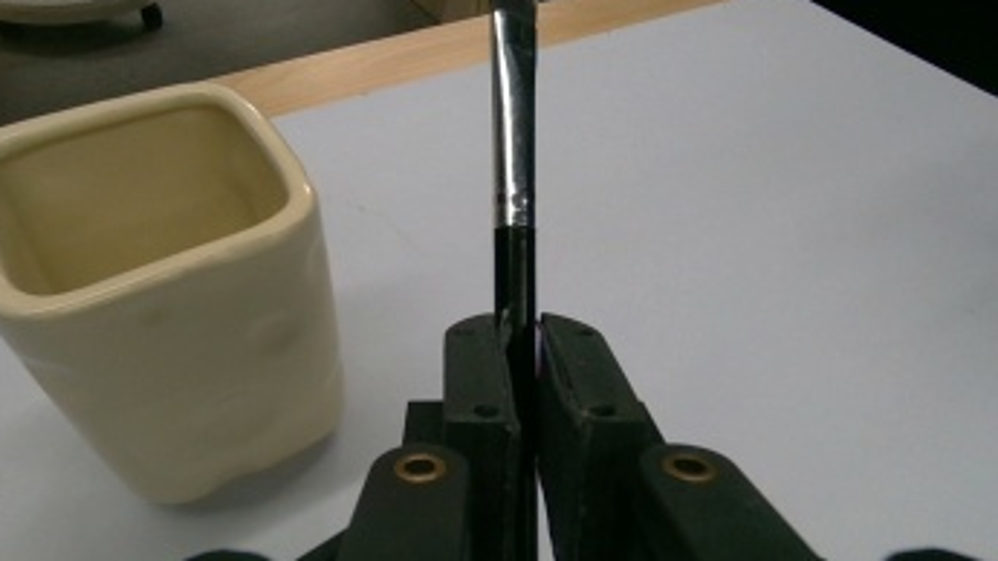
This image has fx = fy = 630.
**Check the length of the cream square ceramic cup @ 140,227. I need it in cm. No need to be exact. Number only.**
13

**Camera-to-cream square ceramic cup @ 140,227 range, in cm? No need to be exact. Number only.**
21

